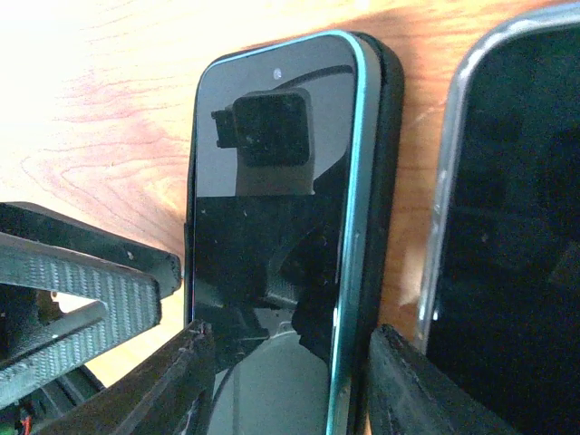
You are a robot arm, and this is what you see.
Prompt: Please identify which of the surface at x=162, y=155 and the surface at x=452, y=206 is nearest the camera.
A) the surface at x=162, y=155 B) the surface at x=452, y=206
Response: B

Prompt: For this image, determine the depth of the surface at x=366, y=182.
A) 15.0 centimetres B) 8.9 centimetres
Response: B

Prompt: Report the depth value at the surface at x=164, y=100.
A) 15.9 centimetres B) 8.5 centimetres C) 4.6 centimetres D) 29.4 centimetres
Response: A

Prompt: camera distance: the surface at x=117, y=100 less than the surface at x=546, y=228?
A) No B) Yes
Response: A

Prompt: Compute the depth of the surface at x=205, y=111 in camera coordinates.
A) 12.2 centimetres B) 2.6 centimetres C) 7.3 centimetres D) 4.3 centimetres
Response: A

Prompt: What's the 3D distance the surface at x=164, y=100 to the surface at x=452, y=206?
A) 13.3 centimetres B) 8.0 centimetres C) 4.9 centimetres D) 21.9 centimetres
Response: A

